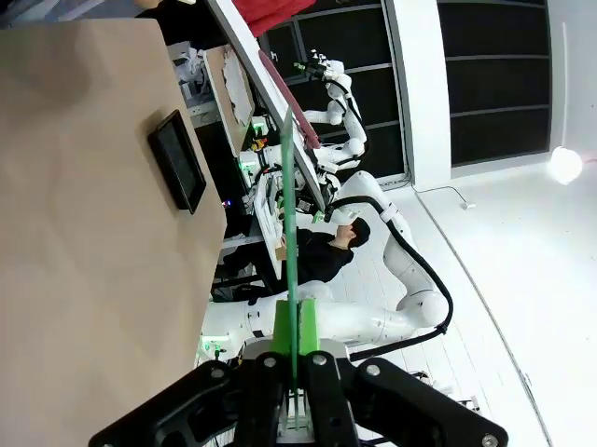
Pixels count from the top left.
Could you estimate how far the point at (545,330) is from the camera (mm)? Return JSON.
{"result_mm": 2489}
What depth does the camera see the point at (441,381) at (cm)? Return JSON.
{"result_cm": 249.2}
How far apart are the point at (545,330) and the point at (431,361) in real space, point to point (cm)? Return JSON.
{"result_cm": 118.9}
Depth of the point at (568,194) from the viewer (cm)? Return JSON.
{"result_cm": 390.9}
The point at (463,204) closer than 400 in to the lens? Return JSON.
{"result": true}
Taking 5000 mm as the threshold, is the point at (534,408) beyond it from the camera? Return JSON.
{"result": false}
